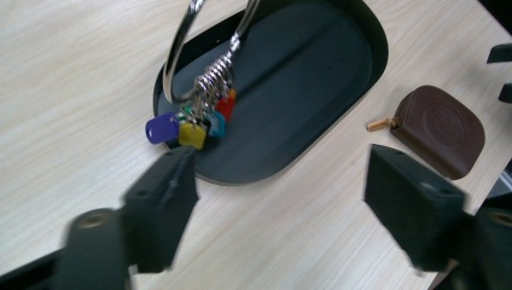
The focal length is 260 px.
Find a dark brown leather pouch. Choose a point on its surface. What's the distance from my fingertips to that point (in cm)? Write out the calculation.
Where the fingertips would meet: pixel (279, 160), depth ≈ 11.2 cm
Dark brown leather pouch: pixel (436, 126), depth ≈ 30.4 cm
Forward = object depth - fingertip depth = 30.4 - 11.2 = 19.2 cm
Right of the fingertips ≈ 20.2 cm
Down from the fingertips ≈ -2.8 cm
Distance = √(forward² + right² + down²) = √(19.2² + 20.2² + (-2.8)²) = 28.0 cm
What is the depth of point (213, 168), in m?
0.254
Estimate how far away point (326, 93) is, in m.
0.308
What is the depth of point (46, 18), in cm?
25.3
